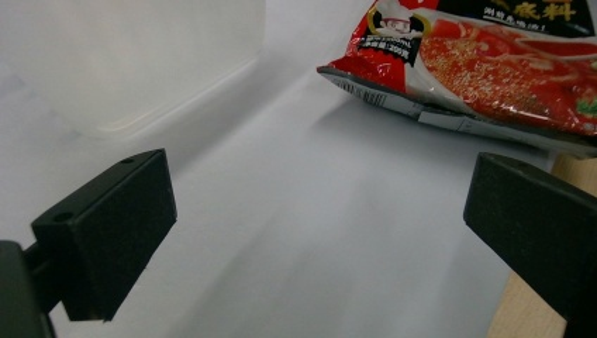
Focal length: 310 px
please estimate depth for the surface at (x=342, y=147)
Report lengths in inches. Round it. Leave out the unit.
7
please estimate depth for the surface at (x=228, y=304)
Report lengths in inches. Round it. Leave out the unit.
5
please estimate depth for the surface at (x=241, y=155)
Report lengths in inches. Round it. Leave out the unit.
7
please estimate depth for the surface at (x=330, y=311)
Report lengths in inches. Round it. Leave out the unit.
5
